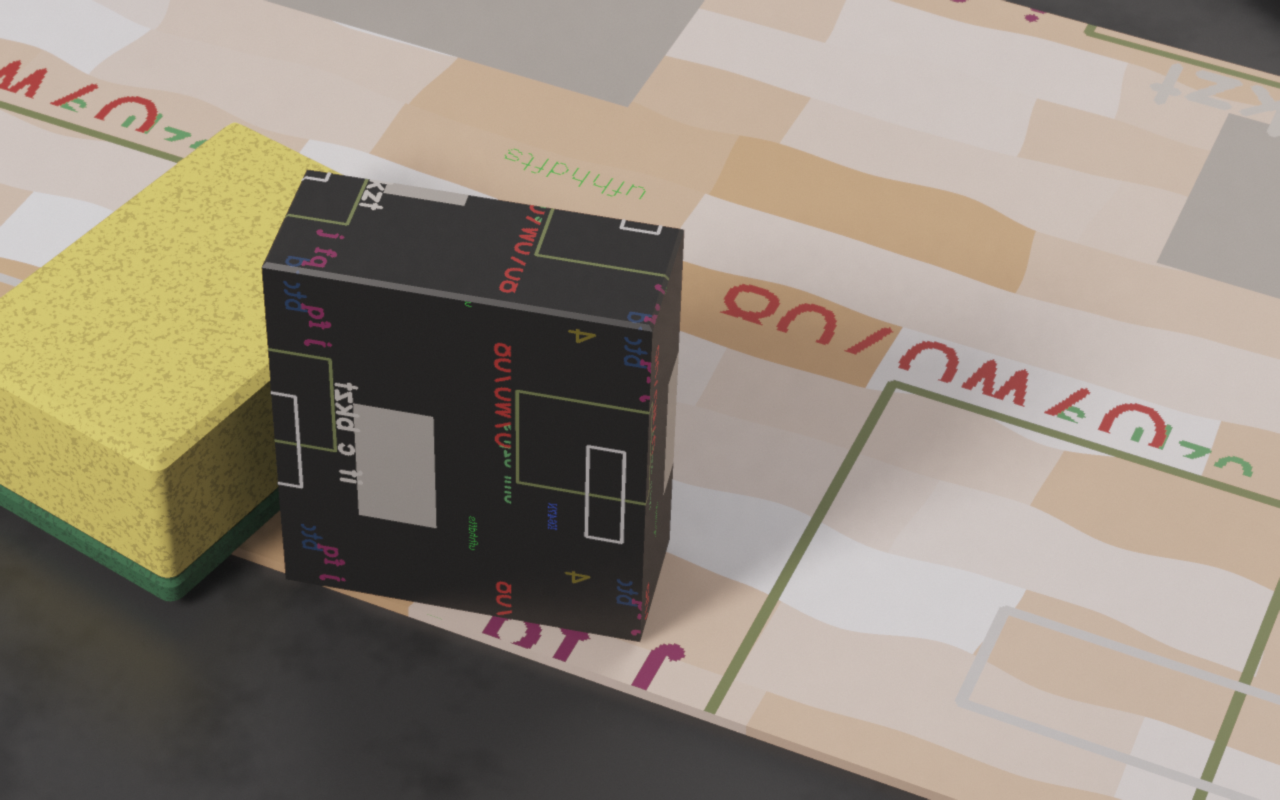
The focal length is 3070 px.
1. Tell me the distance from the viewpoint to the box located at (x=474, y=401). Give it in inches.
The box located at (x=474, y=401) sits about 23 inches away.
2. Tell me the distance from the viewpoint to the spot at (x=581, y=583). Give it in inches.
Roughly 24 inches from the viewpoint.
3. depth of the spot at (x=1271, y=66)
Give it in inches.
Close to 30 inches.
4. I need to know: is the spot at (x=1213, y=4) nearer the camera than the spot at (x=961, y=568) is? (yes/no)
no
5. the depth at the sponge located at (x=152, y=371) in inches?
24 inches or so.
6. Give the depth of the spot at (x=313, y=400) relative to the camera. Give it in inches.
It's about 23 inches away.
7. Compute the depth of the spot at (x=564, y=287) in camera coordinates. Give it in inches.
Close to 22 inches.
